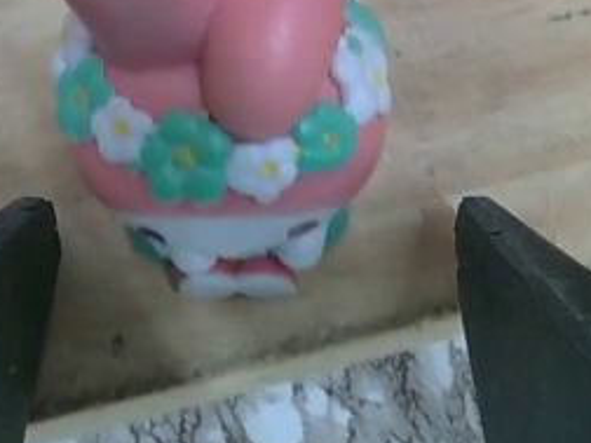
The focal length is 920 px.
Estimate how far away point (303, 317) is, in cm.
14.8
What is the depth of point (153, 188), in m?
0.108
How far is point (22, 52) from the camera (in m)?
0.175
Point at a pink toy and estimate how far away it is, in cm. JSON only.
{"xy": [219, 62], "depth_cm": 10.2}
